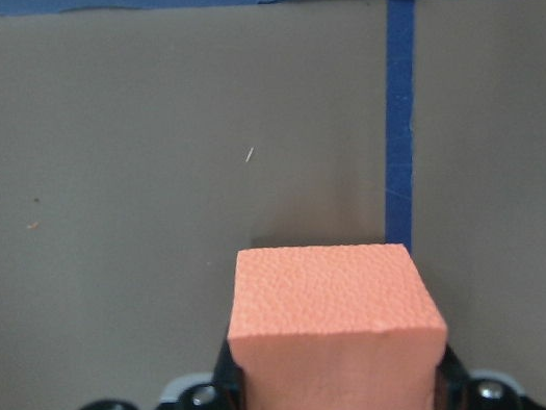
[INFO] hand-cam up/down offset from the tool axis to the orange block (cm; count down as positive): -2.0
